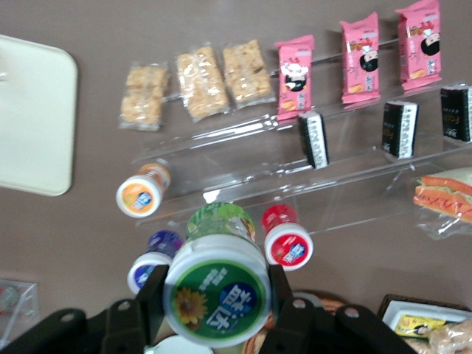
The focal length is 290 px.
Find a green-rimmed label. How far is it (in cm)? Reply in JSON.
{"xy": [218, 298], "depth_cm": 13.6}
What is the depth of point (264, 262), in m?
0.145
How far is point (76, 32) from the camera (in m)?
0.471
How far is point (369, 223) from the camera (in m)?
0.579
